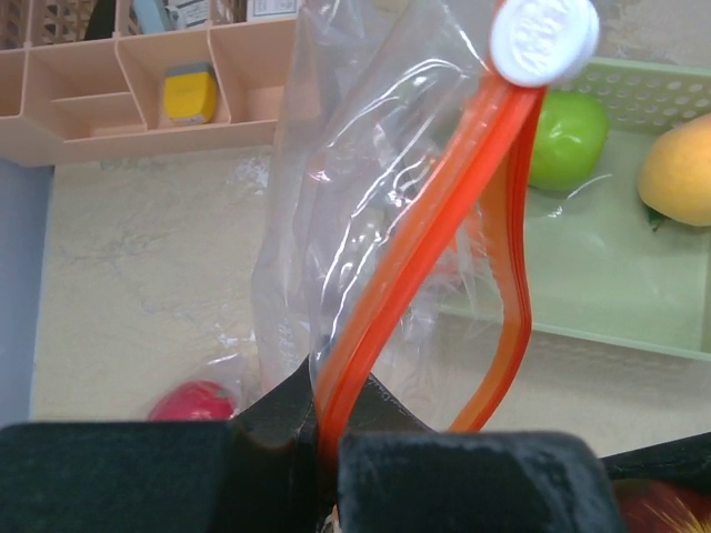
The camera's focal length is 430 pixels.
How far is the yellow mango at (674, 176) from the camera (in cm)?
32.5
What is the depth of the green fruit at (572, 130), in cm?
32.6
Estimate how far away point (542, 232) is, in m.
0.381
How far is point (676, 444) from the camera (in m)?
0.102
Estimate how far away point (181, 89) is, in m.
0.386
